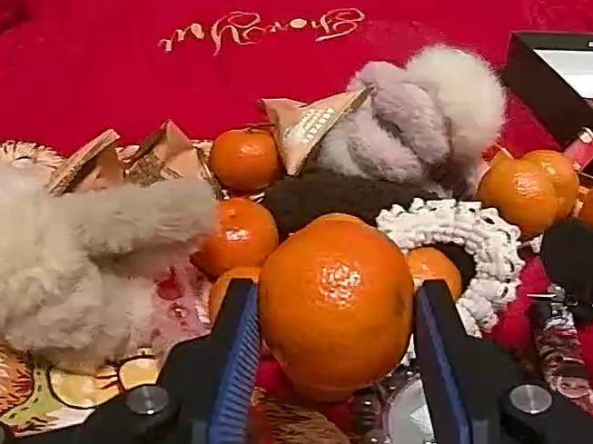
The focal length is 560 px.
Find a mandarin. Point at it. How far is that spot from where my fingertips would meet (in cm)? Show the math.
Where the fingertips would meet: at (335, 293), depth ~ 13.1 cm
Mandarin: at (335, 300), depth ~ 10.9 cm
Forward = object depth - fingertip depth = 10.9 - 13.1 = -2.2 cm
Right of the fingertips ~ 0.0 cm
Down from the fingertips ~ -0.4 cm
Total distance = sqrt(forward**2 + right**2 + down**2) = sqrt((-2.2)**2 + 0.0**2 + (-0.4)**2) = 2.2 cm
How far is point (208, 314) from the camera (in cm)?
20.0
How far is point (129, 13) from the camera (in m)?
0.449
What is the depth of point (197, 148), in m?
0.272
